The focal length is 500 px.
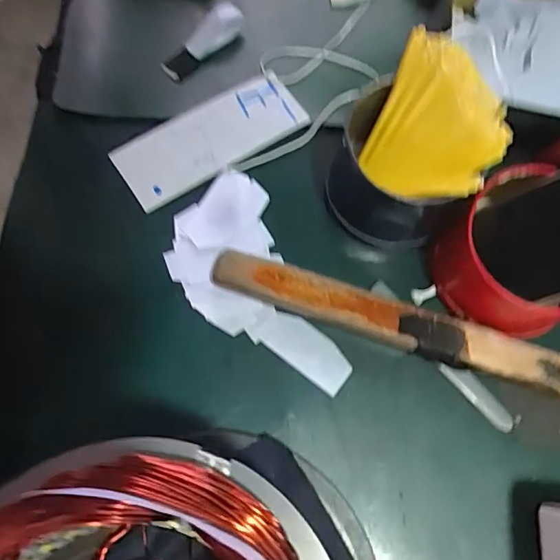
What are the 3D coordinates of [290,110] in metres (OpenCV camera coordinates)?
(0.009, -0.139, 0.411)

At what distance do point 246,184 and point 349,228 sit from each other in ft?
0.295

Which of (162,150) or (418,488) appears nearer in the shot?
(418,488)

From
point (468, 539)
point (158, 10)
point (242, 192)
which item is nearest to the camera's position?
point (468, 539)

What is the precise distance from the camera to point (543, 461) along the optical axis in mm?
336

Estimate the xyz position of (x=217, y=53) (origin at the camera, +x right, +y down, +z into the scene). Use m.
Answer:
(-0.054, -0.195, 0.431)

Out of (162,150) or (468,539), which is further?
(162,150)

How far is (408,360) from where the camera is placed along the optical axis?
351mm

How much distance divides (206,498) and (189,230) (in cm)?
23.0

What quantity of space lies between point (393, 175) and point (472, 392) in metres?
0.160

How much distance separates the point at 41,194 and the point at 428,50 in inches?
12.24

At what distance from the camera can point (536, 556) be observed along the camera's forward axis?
1.028ft

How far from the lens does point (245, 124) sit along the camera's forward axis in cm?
41.3

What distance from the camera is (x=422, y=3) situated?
0.432 m

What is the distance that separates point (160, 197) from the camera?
38.8cm

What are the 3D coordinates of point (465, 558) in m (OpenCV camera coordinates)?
(0.116, 0.175, 0.315)

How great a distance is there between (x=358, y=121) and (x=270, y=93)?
3.45 inches

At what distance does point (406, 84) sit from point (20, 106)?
129.6 centimetres

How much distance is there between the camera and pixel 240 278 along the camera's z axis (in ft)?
1.114

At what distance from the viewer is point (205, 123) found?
1.340 ft

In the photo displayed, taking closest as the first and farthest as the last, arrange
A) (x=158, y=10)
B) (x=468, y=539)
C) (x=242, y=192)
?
1. (x=468, y=539)
2. (x=242, y=192)
3. (x=158, y=10)

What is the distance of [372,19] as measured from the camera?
45.3 centimetres

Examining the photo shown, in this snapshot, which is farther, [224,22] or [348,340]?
[224,22]
